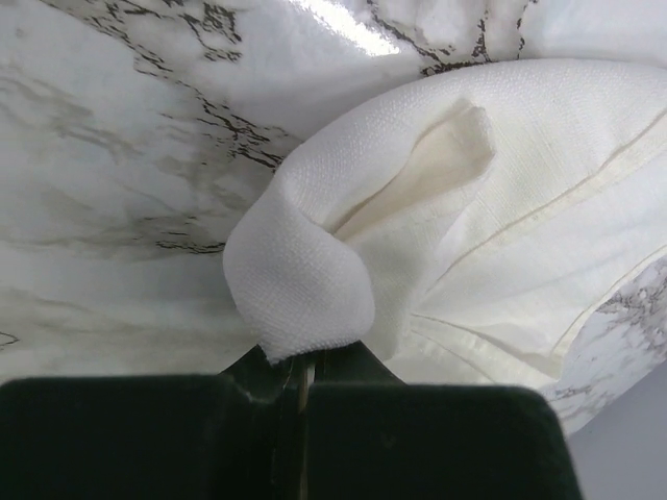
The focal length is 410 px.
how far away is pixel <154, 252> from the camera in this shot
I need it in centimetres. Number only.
12.0
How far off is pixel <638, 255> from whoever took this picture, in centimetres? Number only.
24.0
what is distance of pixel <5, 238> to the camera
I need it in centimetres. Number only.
10.0
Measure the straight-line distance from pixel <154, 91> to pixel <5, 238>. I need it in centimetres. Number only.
5.3
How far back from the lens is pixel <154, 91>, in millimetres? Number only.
93
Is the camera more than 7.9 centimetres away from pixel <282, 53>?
Yes
